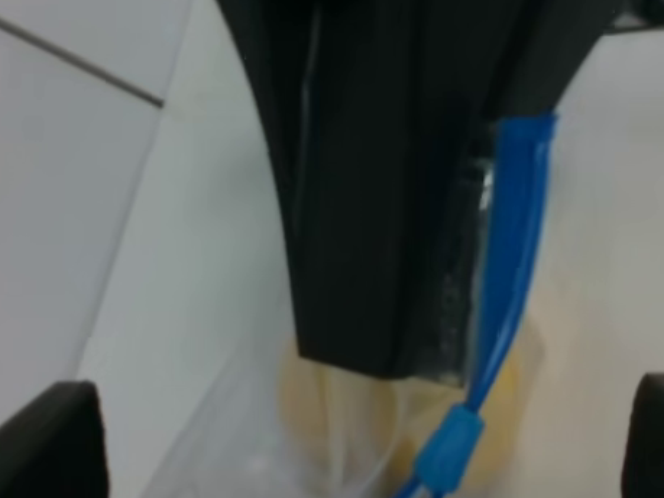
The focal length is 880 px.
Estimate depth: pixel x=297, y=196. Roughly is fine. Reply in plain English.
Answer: Its depth is about 13 cm.
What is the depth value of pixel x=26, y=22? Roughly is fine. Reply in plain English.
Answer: Looks like 47 cm.
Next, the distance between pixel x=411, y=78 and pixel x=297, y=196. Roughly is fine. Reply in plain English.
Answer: It comes to 3 cm.
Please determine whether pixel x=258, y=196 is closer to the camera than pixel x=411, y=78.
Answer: no
